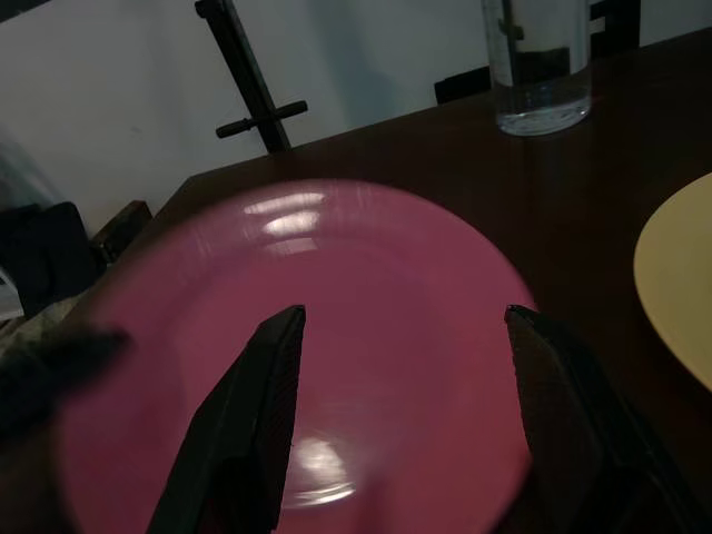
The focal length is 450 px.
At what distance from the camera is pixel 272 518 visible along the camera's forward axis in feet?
0.24

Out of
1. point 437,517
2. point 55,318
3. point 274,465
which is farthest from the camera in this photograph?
point 55,318

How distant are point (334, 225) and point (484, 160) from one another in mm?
137

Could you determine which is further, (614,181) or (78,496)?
(614,181)

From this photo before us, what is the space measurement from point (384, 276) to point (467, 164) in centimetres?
14.8

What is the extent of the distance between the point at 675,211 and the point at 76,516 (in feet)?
0.95

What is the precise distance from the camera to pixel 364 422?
182 mm

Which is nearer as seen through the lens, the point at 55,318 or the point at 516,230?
the point at 516,230

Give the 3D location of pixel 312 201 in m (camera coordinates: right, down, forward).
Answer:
(-0.029, -0.039, 0.288)

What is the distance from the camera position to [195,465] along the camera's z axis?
6.3cm

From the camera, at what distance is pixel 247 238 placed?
0.29 m

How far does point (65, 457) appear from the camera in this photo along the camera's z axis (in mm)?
190

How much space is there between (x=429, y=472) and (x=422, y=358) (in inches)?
2.06

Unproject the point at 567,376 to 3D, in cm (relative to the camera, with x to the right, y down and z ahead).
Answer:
(3.6, 1.9, 7.6)

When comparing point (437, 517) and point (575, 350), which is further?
point (437, 517)

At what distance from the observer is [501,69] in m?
0.33

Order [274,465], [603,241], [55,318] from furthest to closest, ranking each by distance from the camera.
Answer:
[55,318]
[603,241]
[274,465]

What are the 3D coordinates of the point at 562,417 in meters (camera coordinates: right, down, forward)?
(0.035, 0.027, 0.077)

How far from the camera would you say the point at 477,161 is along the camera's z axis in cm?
34.2

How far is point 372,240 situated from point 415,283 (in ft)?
0.15

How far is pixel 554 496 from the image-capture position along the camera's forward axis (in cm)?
7.7

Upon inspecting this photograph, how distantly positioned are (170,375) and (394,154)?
267 millimetres

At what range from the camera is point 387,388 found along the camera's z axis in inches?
7.52
